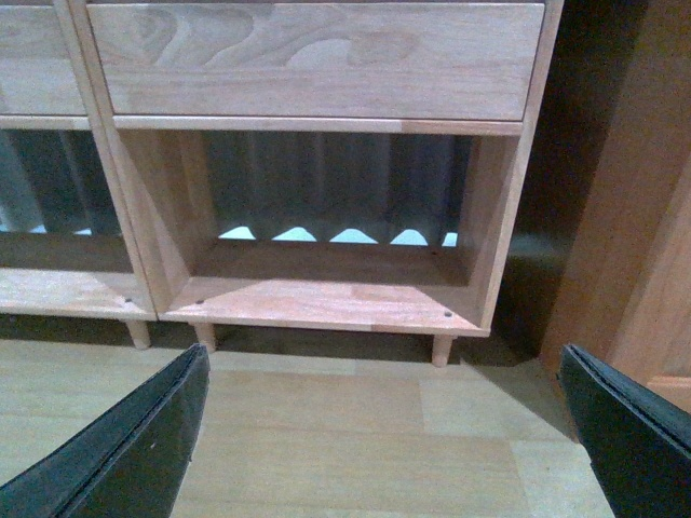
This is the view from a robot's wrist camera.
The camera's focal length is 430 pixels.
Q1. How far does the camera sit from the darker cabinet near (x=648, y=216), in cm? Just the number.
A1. 53

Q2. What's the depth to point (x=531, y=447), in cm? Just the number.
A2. 68

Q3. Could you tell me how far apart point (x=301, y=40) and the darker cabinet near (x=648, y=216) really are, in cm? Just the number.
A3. 48

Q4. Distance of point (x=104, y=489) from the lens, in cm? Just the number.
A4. 6

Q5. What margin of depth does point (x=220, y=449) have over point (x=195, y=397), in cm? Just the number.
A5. 58

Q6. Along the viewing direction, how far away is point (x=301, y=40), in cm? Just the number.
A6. 51

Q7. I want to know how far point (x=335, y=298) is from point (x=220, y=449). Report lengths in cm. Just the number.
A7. 33

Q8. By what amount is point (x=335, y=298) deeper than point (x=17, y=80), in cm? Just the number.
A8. 27

